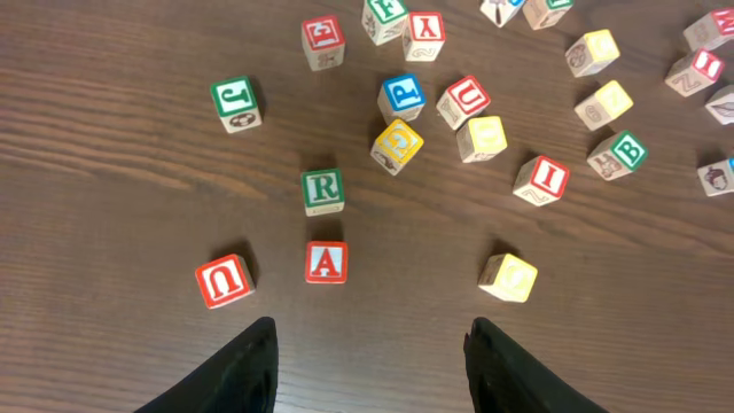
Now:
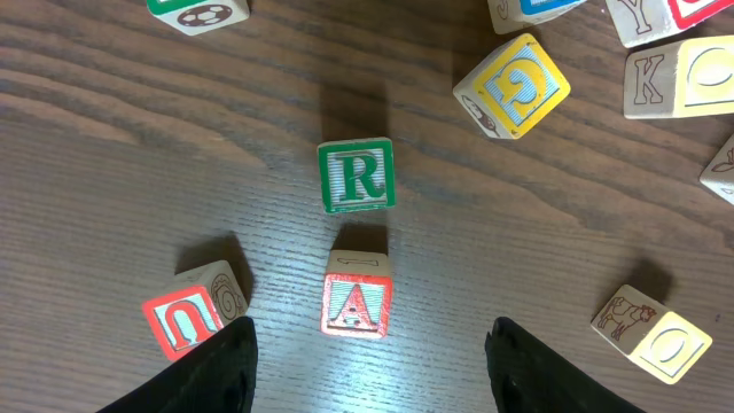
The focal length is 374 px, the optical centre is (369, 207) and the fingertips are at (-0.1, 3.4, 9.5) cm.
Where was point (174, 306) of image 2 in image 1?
[215, 270]
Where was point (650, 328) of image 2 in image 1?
[500, 266]
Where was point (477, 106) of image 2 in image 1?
[381, 154]
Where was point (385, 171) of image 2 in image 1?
[337, 184]
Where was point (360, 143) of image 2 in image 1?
[323, 171]
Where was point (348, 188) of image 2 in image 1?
[318, 194]
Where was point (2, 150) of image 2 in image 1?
[111, 198]
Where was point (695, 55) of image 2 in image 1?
[477, 125]
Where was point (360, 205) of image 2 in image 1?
[325, 202]
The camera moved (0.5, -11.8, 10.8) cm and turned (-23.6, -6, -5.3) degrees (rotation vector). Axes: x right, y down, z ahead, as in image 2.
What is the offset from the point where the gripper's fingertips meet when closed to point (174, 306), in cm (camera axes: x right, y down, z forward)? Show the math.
In image 1: (215, 270)
Lens distortion: small
Corrected for the turn = (215, 270) rotated by (23.6, 6, 5.3) degrees = (259, 101)
Parallax in y = 101 - 306 = -205 px
Pixels from centre = 101 - 207 = -106 px
Depth = (focal length * move down - pixels from centre * move ahead) / parallax = (374 * (-11.8) - (-106) * 10.8) / (-205) = (-4413.2 - (-1144.8)) / (-205) = -3268.4 / (-205) = 15.9 cm
Right of the camera = (x - centre x) * depth / focal length = (174 - 369) * 15.9 / 374 = -8.3 cm
Down from the camera = (y - centre y) * depth / focal length = (306 - 207) * 15.9 / 374 = 4.2 cm
From the fingertips = (right, down, depth) - fingertips = (-8.3, 4.2, 15.9) - (-0.1, 3.4, 9.5) = (-8.2, 0.8, 6.4) cm
Between the fingers? no
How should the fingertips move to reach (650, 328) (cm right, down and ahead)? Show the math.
In image 1: (500, 266)
Lens distortion: small
Corrected for the turn = (500, 266) rotated by (23.6, 6, 5.3) degrees = (549, 123)
Parallax in y = 123 - 328 = -205 px
Pixels from centre = 123 - 207 = -84 px
Depth = (focal length * move down - pixels from centre * move ahead) / parallax = (374 * (-11.8) - (-84) * 10.8) / (-205) = (-4413.2 - (-907.2)) / (-205) = -3506 / (-205) = 17.1 cm
Right of the camera: about 13.1 cm
Down from the camera: about 5.6 cm
From the fingertips = (right, down, depth) - fingertips = (13.1, 5.6, 17.1) - (-0.1, 3.4, 9.5) = (13.2, 2.2, 7.6) cm
Between the fingers? no
